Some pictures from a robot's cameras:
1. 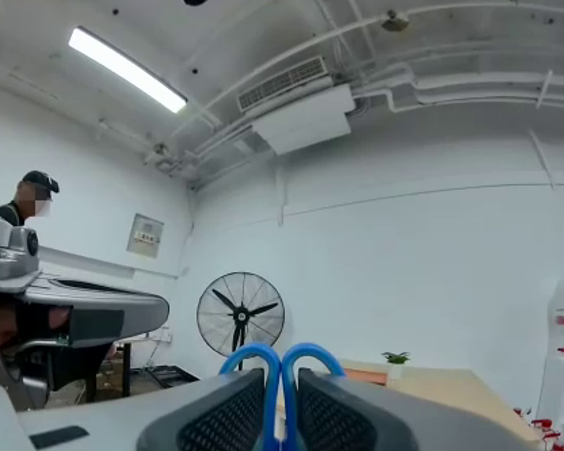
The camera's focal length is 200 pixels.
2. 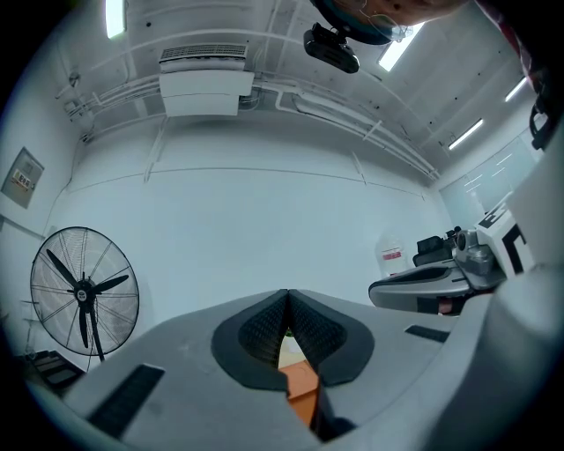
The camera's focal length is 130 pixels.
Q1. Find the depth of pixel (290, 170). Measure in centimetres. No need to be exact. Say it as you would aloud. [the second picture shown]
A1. One hundred thirty-three centimetres

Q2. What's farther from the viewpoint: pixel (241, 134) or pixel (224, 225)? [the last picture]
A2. Pixel (241, 134)

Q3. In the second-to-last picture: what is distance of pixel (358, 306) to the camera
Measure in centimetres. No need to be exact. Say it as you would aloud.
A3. One hundred forty-four centimetres

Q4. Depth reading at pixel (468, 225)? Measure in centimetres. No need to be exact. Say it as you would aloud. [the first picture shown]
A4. One hundred twenty-four centimetres

